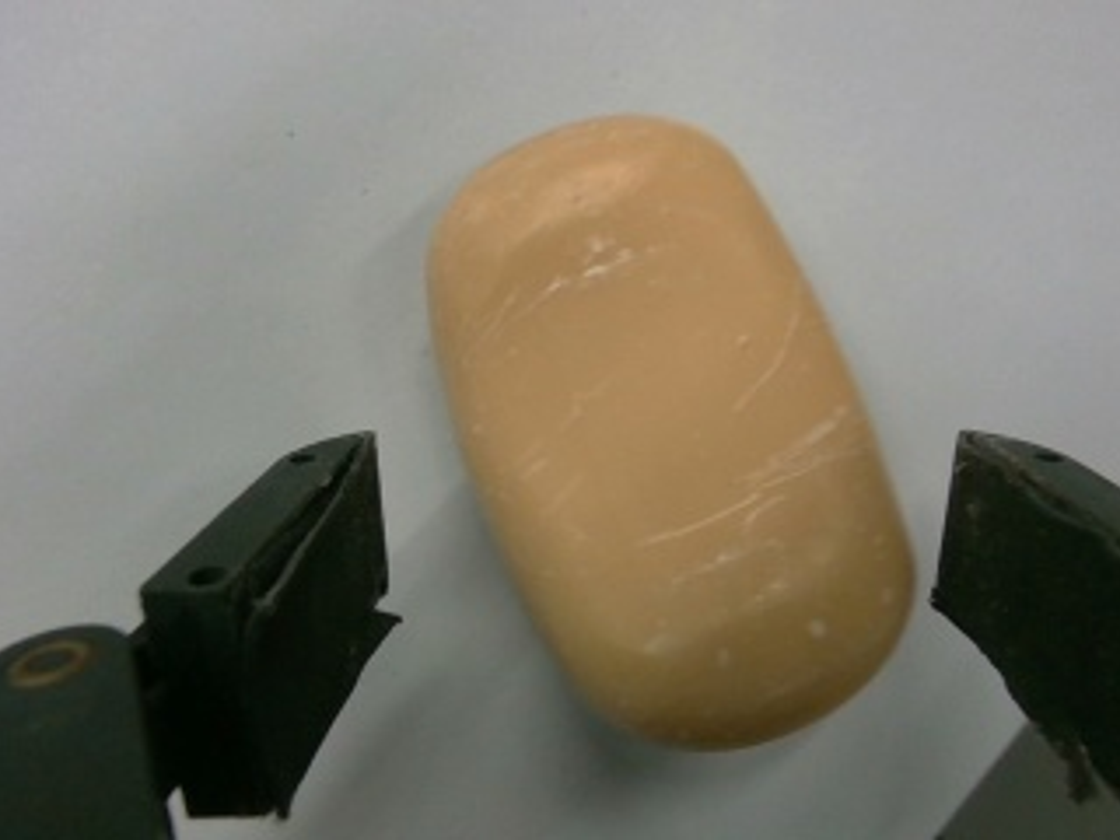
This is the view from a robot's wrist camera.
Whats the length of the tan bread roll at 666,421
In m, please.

Roughly 0.089 m.

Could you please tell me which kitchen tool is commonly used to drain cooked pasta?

A colander.

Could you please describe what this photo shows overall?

A smooth, tan, rounded oblong object with pale scratch-like marks lies on a plain, light grey-white surface. The dark jaws of a gripper are visible on either side of it, towards the lower left and right of the view.

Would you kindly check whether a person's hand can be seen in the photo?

No, there is no person's hand in view.

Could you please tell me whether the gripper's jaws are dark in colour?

Yes, the gripper's jaws are dark.

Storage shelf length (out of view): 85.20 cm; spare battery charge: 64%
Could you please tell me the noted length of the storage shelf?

The storage shelf is noted as 85.20 cm long.

